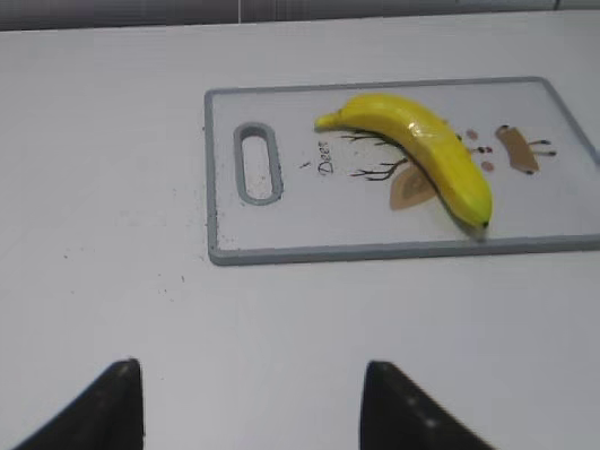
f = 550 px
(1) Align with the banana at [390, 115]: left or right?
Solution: Right, no doubt.
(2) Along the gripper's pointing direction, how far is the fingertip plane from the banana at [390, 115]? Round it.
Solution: Roughly 42 cm ahead of the tips.
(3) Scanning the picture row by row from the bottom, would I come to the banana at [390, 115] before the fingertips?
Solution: No.
